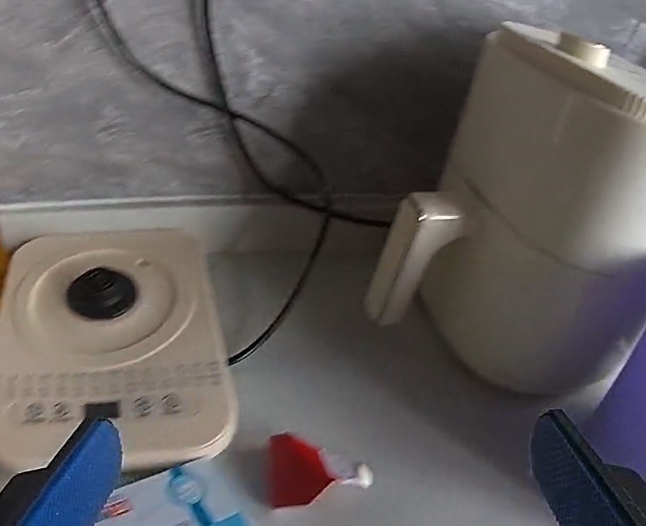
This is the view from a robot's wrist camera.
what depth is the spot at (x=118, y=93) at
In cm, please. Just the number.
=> 37.5
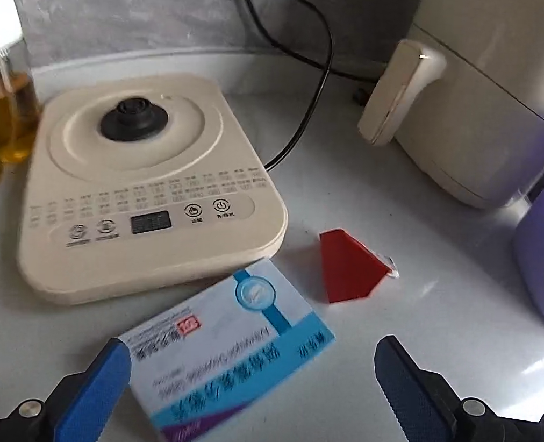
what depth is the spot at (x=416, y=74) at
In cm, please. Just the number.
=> 24.3
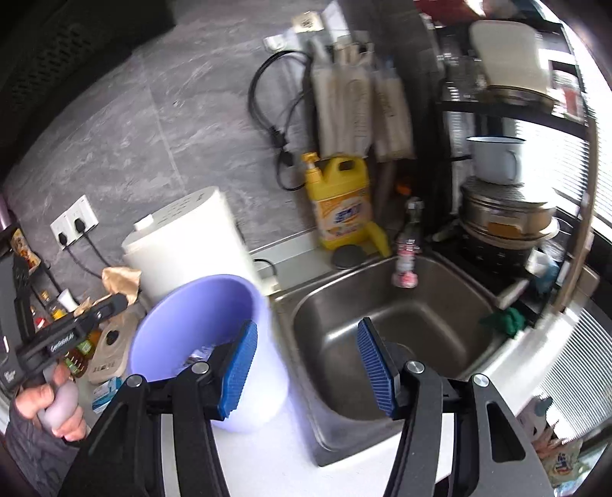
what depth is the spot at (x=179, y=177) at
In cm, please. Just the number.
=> 45.0
